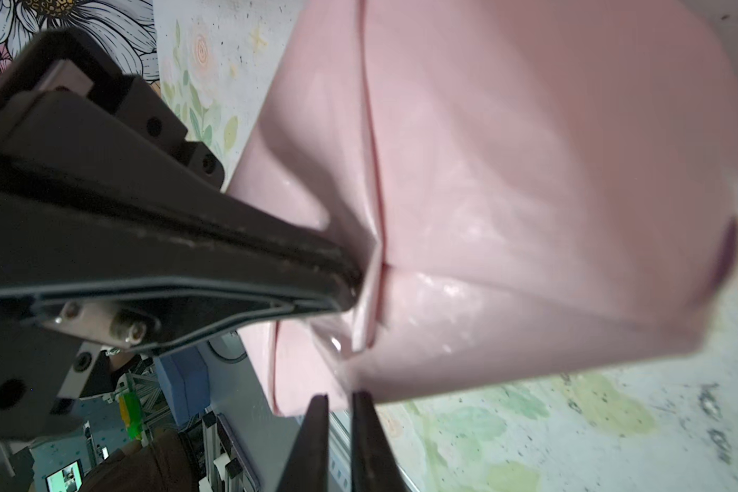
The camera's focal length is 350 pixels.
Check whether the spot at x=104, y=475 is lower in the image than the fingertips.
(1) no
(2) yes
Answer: (2) yes
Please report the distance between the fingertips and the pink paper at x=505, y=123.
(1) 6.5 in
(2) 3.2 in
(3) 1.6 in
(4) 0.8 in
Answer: (2) 3.2 in
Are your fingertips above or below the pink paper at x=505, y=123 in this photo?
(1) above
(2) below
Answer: (2) below
